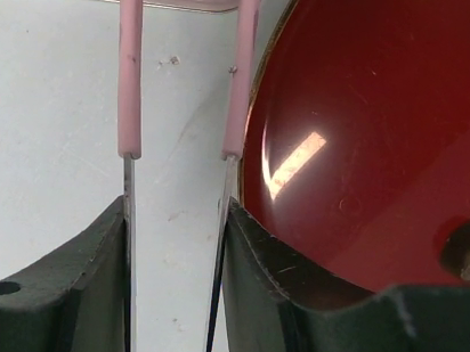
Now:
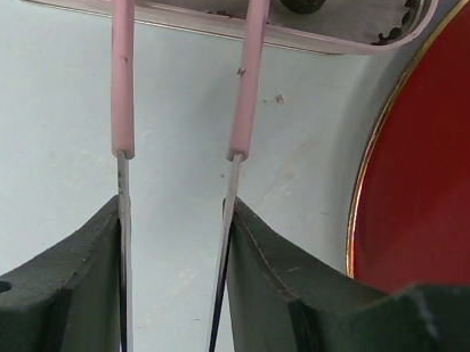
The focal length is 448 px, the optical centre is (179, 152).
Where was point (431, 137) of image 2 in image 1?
[326, 90]
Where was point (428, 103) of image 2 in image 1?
[320, 55]
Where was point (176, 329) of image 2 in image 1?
hidden
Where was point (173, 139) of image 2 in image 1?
[76, 105]
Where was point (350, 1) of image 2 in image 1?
out of view
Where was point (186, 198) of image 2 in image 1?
[95, 163]
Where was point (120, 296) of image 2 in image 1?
on the gripper
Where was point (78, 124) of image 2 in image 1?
out of view
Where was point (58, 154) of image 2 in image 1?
out of view
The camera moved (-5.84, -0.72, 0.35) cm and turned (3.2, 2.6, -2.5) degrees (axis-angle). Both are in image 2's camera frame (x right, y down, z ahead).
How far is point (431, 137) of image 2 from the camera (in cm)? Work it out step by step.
In image 1: (326, 90)
Lens distortion: small
With the camera's turn undone = (326, 90) rotated by (-3.2, -2.6, 2.5) degrees = (305, 122)
Shift in x = 305 - 431 = -126 px
Pixels from centre = 305 - 179 = 126 px
Depth = (focal length * move right - pixels from centre * move ahead) / shift = (448 * (-5.84) - 126 * 0.35) / (-126) = (-2616.32 - 44.1) / (-126) = -2660.42 / (-126) = 21.1 cm
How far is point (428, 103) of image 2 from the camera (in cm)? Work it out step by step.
In image 1: (320, 55)
Lens distortion: small
With the camera's turn undone = (320, 55) rotated by (-3.2, -2.6, 2.5) degrees = (300, 88)
Shift in x = 300 - 428 = -128 px
Pixels from centre = 300 - 179 = 121 px
Depth = (focal length * move right - pixels from centre * move ahead) / shift = (448 * (-5.84) - 121 * 0.35) / (-128) = (-2616.32 - 42.35) / (-128) = -2658.67 / (-128) = 20.8 cm
